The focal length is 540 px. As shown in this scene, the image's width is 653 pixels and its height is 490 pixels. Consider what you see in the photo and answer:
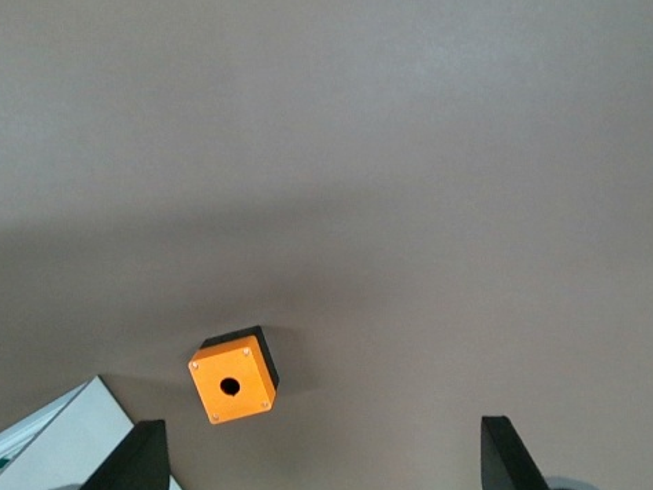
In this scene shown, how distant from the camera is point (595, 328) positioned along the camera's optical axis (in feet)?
1.986

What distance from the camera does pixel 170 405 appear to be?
2.175 feet

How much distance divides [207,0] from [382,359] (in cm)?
44.1

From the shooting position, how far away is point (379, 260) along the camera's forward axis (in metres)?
0.605

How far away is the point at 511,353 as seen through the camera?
24.40 inches

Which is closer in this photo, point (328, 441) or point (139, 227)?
point (139, 227)

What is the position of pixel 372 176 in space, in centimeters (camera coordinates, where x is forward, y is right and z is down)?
(58.3, 5.1, -7.5)

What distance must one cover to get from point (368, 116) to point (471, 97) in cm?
11.2

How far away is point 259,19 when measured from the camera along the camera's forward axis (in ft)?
1.816

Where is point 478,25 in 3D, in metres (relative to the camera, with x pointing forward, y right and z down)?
(0.538, 0.158, -0.228)

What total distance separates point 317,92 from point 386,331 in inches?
11.06

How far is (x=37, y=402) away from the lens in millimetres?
672

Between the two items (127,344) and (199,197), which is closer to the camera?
(199,197)

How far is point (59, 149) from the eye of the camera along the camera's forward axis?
599mm

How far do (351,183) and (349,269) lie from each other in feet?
0.321

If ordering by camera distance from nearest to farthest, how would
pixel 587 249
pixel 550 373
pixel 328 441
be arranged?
pixel 587 249 < pixel 550 373 < pixel 328 441

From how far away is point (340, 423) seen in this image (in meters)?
0.656

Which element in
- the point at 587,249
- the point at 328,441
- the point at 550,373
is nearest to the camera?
the point at 587,249

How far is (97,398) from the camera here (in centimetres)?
63.0

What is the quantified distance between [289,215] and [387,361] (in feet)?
0.683

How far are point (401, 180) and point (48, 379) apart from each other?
0.485 meters

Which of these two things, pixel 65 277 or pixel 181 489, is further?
pixel 181 489

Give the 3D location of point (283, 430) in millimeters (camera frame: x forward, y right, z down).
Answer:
(663, -53, 227)
